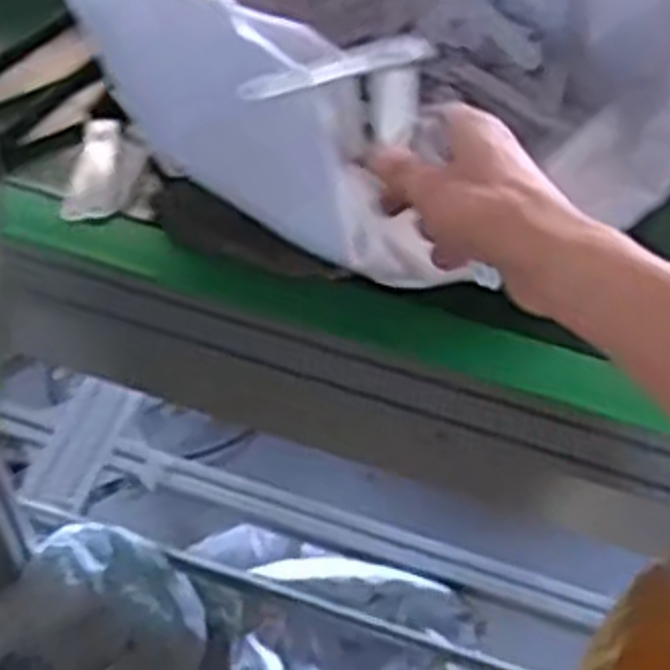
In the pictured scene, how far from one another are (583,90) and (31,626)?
0.882 m

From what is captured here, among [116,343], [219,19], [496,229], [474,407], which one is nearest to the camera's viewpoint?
[496,229]

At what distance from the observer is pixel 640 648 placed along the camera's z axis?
1209 millimetres

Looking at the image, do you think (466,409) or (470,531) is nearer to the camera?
(466,409)

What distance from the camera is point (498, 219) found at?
1.477 feet

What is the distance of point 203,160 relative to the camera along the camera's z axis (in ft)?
2.200

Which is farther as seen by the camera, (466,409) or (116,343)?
(116,343)

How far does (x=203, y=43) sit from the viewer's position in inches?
24.72

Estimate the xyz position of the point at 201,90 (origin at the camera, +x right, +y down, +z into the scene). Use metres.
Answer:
(-0.075, -0.137, 0.643)

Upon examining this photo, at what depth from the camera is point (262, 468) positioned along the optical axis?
1.491 metres

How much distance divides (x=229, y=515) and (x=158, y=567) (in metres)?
0.137

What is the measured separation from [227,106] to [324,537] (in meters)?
0.925

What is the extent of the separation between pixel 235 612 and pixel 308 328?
2.343 feet

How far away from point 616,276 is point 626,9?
1.314 ft

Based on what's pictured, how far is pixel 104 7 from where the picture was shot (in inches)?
25.22

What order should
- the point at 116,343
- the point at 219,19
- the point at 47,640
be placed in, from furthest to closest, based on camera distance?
1. the point at 47,640
2. the point at 116,343
3. the point at 219,19

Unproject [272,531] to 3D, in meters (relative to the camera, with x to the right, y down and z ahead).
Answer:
(-0.080, 0.251, 1.487)

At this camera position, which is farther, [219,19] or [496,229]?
[219,19]

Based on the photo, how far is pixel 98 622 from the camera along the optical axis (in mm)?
1405

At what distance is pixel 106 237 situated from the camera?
2.635 feet

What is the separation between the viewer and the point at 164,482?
1.473 metres

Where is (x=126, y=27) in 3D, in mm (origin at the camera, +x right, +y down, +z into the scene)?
(-116, -172, 642)

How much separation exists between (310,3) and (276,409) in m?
0.320
